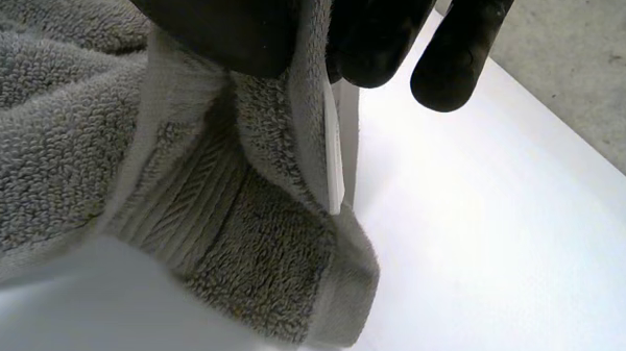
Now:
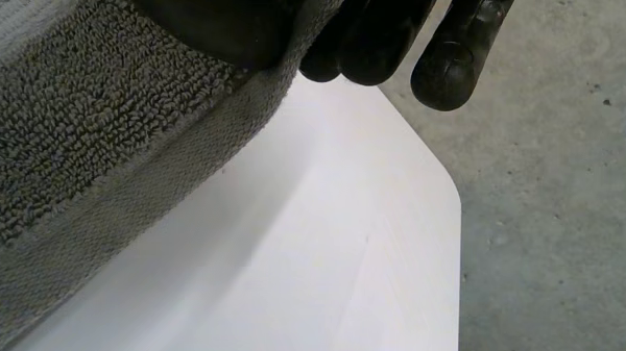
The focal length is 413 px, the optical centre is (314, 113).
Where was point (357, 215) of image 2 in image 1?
[617, 251]
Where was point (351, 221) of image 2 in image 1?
[615, 255]
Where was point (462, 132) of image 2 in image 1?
out of view
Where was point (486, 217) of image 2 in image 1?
out of view
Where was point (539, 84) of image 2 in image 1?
out of view
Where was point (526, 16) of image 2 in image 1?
out of view
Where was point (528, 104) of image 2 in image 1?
out of view
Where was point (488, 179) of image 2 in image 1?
out of view
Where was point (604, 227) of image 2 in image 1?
out of view
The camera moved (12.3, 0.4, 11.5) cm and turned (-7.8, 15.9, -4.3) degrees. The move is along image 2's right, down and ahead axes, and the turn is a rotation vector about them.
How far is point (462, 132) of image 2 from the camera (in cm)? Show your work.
Same point in image 1: out of view, so can't triangulate
Depth ≈ 55.8 cm
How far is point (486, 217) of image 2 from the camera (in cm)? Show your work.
Same point in image 1: out of view, so can't triangulate
Depth ≈ 59.3 cm
